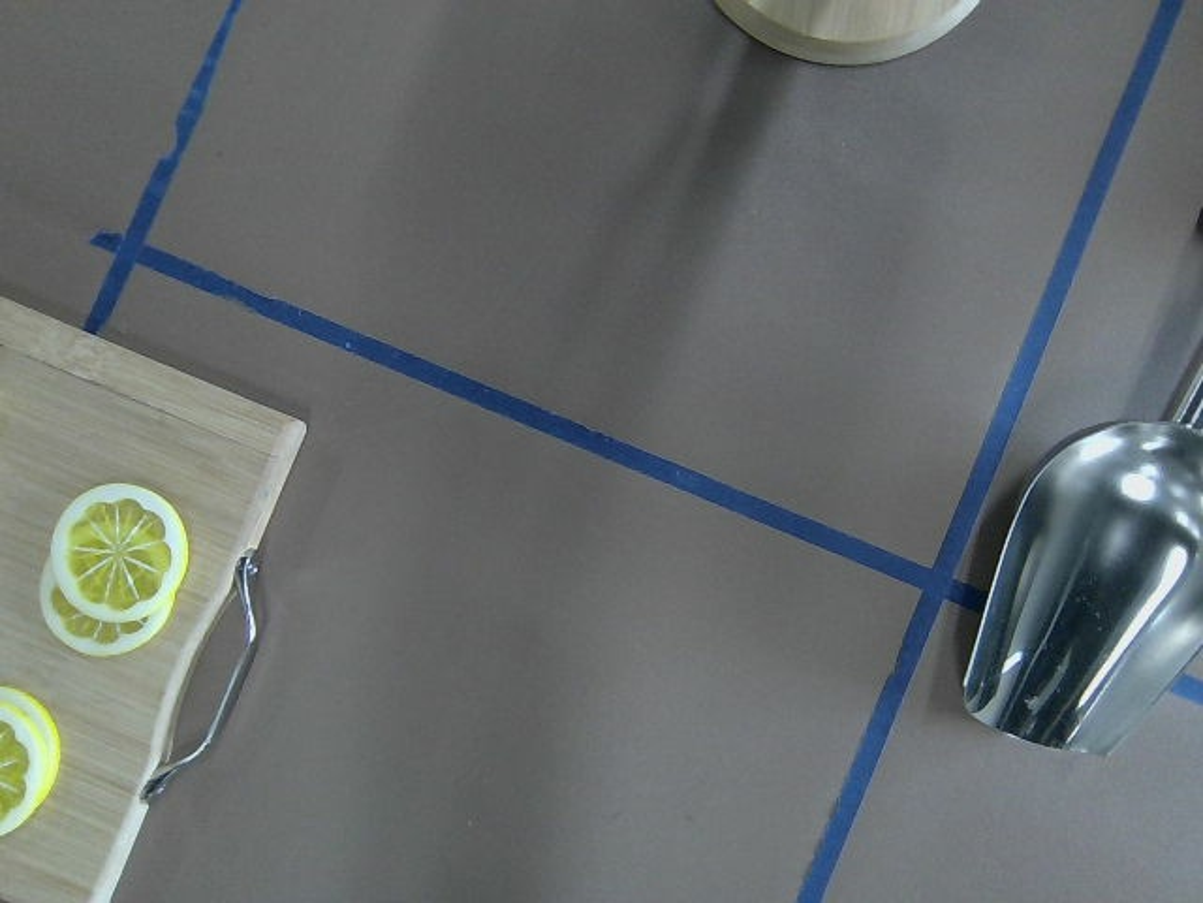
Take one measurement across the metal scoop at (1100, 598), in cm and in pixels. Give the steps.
True size ~ 14.1 cm
Opposite edges: (1058, 747), (1151, 423)
Size in pixels = sqrt((1151 - 1058)**2 + (747 - 423)**2) = 337 px
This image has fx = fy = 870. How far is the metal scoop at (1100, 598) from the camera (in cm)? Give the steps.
Depth = focal length * true size / size in pixels = 870 * 14.1 / 337 = 36.4 cm
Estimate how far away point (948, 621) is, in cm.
38.8
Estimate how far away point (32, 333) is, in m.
0.382
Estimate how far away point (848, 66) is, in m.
0.398
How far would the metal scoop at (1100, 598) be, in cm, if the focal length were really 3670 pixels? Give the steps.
Depth = focal length * true size / size in pixels = 3670 * 14.1 / 337 = 153.6 cm
